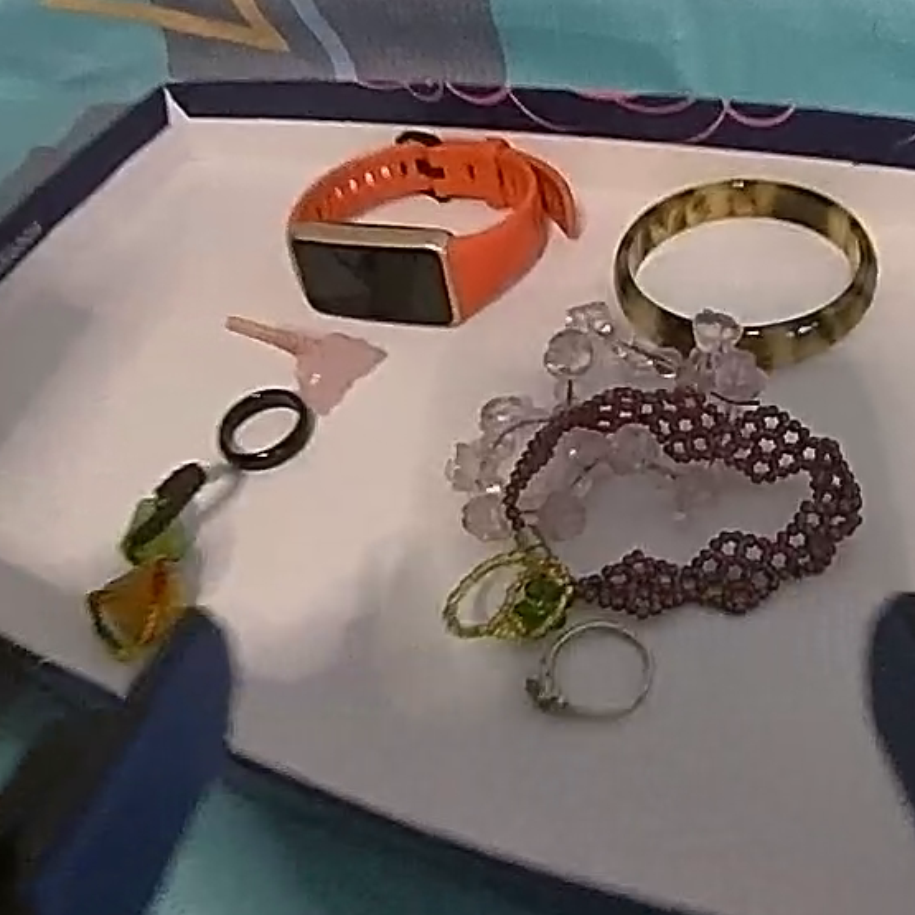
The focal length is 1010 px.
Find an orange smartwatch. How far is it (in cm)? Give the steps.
Pixel: (360, 271)
Edges: (303, 292), (552, 168)
Size in the image = √((552 - 303)² + (292 - 168)²) = 278 px
Physical size ≈ 7.0 cm
Distance from the camera = focal length · physical size / size in the image = 1010 · 7.0 / 278 = 25.4 cm
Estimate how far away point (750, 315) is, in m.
0.228
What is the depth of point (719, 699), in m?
0.161
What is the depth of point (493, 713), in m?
0.166
